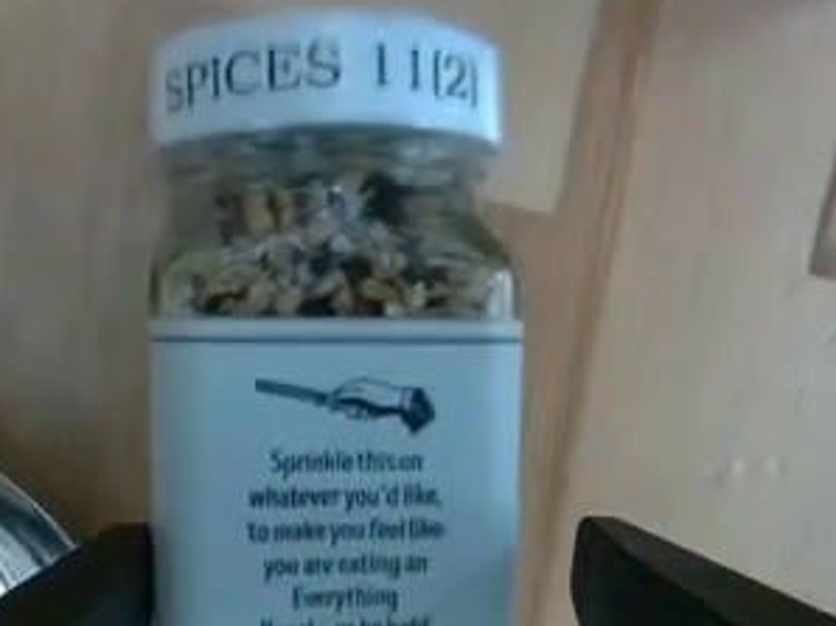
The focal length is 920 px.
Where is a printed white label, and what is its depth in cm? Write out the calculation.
Position in the image: (335, 447)
Endpoints: (158, 599), (511, 599)
Span in pixels = 511 − 158 = 353 px
Actual span ≈ 4.0 cm
Depth = focal length × actual span ÷ span in pixels = 920 × 4.0 ÷ 353 = 10.4 cm
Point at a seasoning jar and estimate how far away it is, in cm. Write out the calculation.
Position in the image: (335, 307)
Endpoints: (155, 467), (517, 467)
Span in pixels = 517 − 155 = 362 px
Actual span ≈ 4.0 cm
Depth = focal length × actual span ÷ span in pixels = 920 × 4.0 ÷ 362 = 10.2 cm
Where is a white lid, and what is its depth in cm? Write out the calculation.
Position in the image: (335, 65)
Endpoints: (152, 77), (497, 77)
Span in pixels = 497 − 152 = 345 px
Actual span ≈ 3.9 cm
Depth = focal length × actual span ÷ span in pixels = 920 × 3.9 ÷ 345 = 10.4 cm
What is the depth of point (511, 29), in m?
0.140
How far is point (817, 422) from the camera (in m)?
0.150
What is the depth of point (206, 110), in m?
0.098
